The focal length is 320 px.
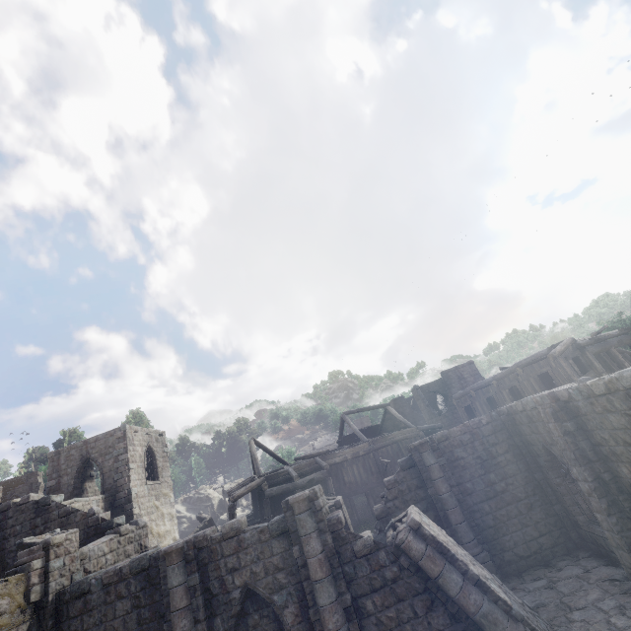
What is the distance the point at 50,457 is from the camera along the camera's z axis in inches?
938

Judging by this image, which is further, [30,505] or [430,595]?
[30,505]

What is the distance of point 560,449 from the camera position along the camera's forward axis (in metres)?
11.1

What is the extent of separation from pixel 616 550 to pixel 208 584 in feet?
42.9

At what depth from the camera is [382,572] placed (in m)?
10.0

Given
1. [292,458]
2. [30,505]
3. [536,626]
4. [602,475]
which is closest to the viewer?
[536,626]

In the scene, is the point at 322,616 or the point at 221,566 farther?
the point at 221,566

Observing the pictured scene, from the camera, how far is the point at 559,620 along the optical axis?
9750mm

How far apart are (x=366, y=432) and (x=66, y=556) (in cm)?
2733

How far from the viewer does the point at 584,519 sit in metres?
12.6

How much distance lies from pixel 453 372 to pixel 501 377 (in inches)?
591

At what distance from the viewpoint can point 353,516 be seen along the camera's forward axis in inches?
931

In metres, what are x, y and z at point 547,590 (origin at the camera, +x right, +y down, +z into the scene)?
(8.41, 9.95, 11.43)

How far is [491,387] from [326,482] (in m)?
13.2

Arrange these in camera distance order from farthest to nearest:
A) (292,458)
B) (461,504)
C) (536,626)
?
(292,458) > (461,504) > (536,626)

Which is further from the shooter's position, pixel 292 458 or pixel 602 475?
pixel 292 458

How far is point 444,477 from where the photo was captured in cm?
1473

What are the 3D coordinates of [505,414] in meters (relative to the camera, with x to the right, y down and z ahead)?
(9.22, 4.81, 15.32)

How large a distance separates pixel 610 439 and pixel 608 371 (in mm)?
15492

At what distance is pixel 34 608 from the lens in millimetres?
10688

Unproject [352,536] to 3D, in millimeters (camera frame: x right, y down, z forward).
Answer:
(1230, 7361, 10492)

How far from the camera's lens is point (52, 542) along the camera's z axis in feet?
38.3

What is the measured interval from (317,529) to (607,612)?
28.8ft
